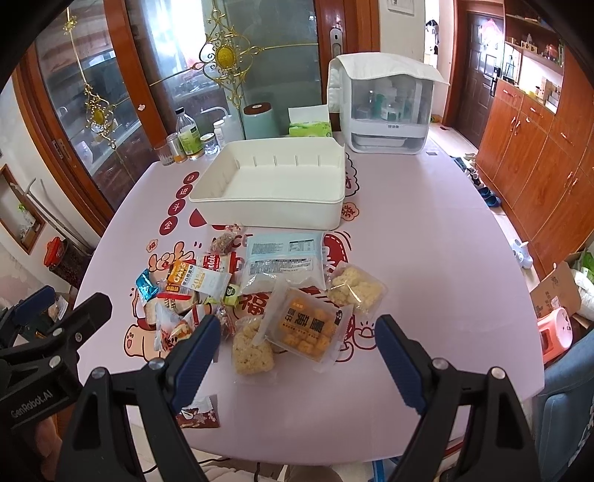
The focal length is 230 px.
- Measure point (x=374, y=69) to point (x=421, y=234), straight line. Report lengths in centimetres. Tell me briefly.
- Looks like 41.3 cm.
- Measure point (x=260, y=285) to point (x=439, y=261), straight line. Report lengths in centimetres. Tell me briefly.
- Looks like 33.9 cm.
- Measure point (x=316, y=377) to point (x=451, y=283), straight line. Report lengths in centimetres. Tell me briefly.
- Looks like 29.3 cm.
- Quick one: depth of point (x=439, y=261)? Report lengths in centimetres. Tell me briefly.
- Somewhere near 38.2 cm.
